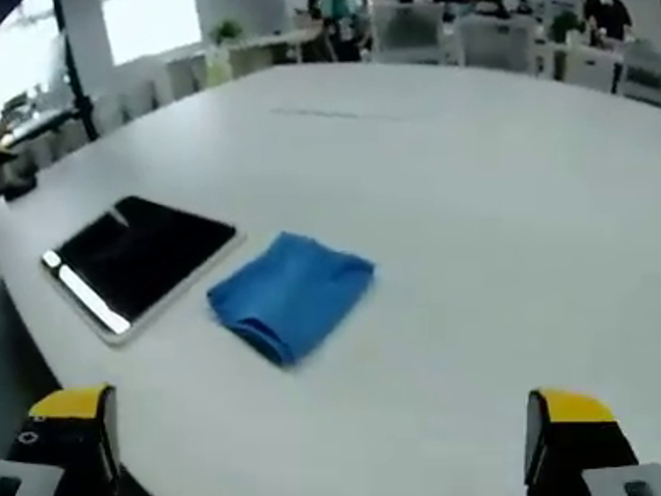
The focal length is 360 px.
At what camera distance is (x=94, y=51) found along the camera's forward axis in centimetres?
339.4

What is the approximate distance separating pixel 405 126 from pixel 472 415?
468 mm

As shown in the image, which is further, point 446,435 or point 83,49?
point 83,49

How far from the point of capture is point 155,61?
4052 millimetres

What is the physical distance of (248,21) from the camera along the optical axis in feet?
16.601

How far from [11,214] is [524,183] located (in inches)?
32.90

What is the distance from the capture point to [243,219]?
354 mm

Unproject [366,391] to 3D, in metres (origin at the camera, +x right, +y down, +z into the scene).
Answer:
(0.021, 0.082, 0.191)

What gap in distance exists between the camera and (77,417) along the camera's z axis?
7.3 cm

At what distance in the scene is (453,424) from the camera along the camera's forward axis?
6.59 inches

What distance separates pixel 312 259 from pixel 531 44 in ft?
6.673

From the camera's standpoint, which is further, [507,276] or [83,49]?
[83,49]

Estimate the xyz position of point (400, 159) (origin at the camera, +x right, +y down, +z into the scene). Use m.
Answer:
(0.090, -0.110, 0.436)

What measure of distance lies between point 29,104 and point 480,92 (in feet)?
8.537

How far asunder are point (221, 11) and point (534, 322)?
6.104 metres

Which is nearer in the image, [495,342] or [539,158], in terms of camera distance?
[495,342]

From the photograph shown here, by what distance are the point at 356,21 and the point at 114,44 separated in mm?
3202

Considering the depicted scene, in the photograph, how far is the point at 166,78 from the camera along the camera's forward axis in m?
3.944

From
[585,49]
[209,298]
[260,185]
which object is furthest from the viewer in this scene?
[585,49]

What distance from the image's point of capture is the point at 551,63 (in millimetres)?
1782

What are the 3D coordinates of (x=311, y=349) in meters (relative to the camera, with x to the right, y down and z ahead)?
(-0.012, 0.064, 0.218)

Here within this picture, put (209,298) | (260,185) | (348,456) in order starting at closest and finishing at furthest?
(348,456) → (209,298) → (260,185)

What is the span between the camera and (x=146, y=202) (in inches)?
16.06
